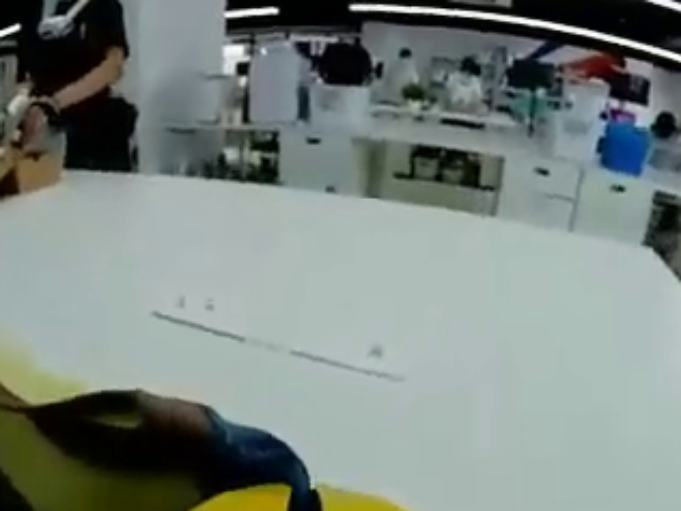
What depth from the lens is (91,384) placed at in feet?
1.168

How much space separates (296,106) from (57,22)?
137.8 cm

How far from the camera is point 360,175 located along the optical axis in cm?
247.2

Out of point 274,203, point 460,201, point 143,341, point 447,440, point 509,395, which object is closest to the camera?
point 447,440

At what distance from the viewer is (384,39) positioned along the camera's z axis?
5.900m

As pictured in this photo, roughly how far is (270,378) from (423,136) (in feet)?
7.463

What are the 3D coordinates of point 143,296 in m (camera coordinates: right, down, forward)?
(-0.243, 0.050, 0.526)

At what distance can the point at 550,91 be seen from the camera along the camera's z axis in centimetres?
516.4

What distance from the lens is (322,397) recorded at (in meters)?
0.378

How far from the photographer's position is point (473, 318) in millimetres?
529

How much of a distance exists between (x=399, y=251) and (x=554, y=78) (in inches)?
222.20

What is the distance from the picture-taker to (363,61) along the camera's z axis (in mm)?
4137

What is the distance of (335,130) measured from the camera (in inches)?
89.71

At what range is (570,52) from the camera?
16.963 feet

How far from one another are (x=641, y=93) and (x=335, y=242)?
5037 mm

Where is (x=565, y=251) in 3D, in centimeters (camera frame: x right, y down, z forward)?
(41.9, -1.0, 77.6)

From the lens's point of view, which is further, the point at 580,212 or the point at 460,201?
the point at 460,201

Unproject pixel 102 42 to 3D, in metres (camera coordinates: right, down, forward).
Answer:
(-0.749, -0.703, 1.213)

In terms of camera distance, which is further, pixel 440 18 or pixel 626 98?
pixel 440 18

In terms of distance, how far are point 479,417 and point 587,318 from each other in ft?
0.914

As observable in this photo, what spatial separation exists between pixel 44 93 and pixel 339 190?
1521 millimetres

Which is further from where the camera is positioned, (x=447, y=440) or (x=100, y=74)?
(x=100, y=74)

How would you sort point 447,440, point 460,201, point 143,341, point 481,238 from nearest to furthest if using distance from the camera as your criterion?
point 447,440 → point 143,341 → point 481,238 → point 460,201
